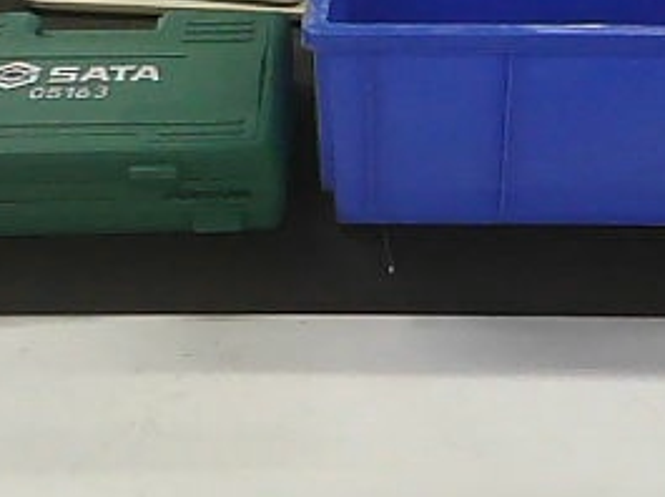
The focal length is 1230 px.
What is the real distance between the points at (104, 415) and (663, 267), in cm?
41.8
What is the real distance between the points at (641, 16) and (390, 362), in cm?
48.3
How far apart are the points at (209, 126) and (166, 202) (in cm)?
6.7
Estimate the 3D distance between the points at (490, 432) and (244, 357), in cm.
18.5
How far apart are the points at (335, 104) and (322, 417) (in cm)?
22.2
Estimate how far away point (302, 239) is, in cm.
94.8
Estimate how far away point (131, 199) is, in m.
0.917
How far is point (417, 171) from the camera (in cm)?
92.5
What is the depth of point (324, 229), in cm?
96.0
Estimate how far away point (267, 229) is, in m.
0.940
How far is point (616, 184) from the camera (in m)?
0.917
